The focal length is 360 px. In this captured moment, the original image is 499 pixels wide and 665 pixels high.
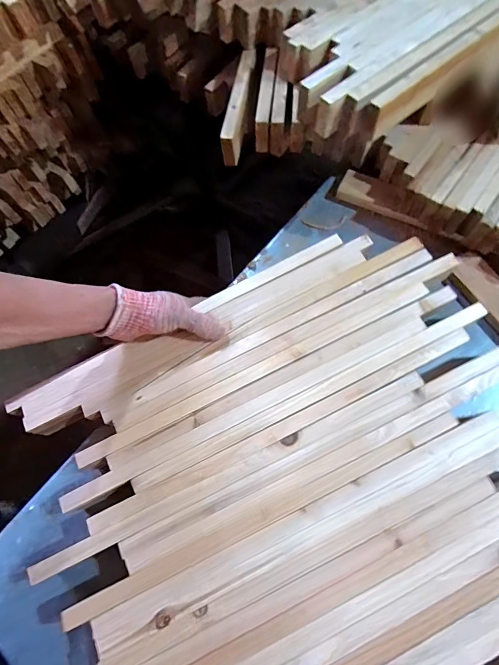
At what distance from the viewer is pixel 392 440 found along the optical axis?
0.416 metres

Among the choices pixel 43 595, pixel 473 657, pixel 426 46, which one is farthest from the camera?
pixel 426 46

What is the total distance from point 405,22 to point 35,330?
0.637 meters

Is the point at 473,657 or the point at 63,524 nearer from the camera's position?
the point at 473,657

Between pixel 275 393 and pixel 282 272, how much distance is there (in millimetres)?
167

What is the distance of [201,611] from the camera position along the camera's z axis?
14.28 inches

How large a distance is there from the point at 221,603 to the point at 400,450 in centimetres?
24.7

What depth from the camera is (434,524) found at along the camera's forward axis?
1.250 ft

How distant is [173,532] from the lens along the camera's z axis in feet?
1.286

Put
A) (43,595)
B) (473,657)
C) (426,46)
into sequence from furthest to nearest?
(426,46)
(43,595)
(473,657)

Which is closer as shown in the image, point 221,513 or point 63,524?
point 221,513

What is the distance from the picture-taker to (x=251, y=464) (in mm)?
413

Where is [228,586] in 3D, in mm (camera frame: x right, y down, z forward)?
(-21, 260, 370)

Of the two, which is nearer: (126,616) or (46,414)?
(126,616)

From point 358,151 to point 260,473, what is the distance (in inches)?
21.03

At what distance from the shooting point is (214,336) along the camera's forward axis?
1.521 feet

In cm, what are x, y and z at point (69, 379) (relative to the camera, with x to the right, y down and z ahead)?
(-23.1, 6.1, 46.5)

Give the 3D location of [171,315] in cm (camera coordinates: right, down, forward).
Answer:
(-9.5, -2.1, 43.7)

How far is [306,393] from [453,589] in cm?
23.7

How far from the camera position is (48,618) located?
0.405 meters

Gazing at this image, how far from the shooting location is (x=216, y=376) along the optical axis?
1.481 feet

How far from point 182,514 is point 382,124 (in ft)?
1.767

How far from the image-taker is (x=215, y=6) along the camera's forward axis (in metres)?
0.549
